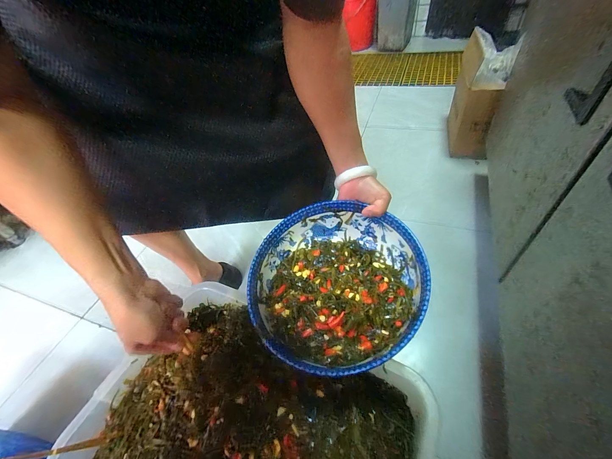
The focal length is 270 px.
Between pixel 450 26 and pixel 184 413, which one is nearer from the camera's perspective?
pixel 184 413

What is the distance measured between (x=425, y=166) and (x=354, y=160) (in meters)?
0.977

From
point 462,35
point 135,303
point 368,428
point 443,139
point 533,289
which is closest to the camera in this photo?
point 135,303

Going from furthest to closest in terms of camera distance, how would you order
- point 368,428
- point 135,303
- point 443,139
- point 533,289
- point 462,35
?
point 462,35 → point 443,139 → point 533,289 → point 368,428 → point 135,303

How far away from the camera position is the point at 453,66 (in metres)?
1.652

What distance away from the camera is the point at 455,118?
1056 mm

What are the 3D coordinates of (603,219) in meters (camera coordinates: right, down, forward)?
(0.328, -0.011, 0.301)

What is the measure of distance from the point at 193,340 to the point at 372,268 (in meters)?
0.277

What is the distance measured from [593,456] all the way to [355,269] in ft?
0.999

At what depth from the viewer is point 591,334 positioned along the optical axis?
0.285 metres

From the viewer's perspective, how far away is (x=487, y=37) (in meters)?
0.967

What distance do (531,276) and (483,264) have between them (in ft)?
1.119

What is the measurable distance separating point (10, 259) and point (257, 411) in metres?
1.222

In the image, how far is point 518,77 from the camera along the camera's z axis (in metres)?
0.720

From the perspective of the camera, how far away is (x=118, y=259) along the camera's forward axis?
1.004 feet

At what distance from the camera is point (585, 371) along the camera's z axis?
28.6 centimetres

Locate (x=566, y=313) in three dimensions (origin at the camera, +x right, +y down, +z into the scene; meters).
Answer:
(0.316, 0.103, 0.332)

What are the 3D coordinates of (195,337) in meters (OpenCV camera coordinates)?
(-0.152, 0.148, 0.374)

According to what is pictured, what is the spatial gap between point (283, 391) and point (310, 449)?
0.230ft

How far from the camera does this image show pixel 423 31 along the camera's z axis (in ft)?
6.678

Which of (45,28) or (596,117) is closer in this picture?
(45,28)

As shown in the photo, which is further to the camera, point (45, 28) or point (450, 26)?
point (450, 26)

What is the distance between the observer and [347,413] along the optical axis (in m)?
0.340
